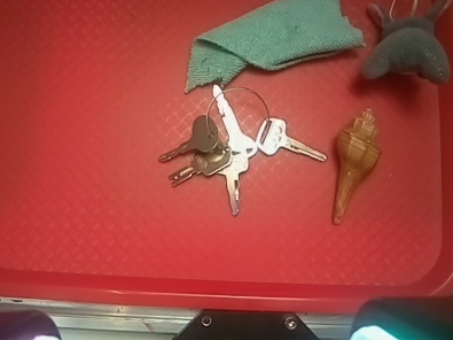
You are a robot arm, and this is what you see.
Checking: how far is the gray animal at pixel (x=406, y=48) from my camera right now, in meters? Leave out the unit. 0.258
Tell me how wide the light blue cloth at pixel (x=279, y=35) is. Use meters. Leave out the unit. 0.052
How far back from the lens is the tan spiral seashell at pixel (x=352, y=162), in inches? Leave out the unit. 10.9
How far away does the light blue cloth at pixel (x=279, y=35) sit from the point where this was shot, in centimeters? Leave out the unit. 29.3
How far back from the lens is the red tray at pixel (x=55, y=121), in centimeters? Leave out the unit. 29.4
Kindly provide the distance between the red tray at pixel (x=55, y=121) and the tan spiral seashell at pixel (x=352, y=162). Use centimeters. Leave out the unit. 22.8
